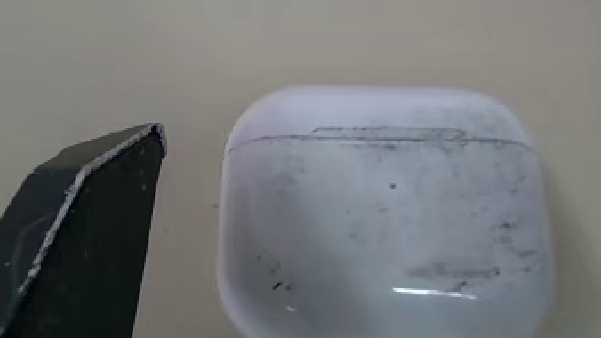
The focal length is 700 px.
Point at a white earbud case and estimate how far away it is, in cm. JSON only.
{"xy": [383, 221], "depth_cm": 11.5}
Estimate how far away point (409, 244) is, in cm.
11.4
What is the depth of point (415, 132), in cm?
12.5
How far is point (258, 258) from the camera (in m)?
0.109
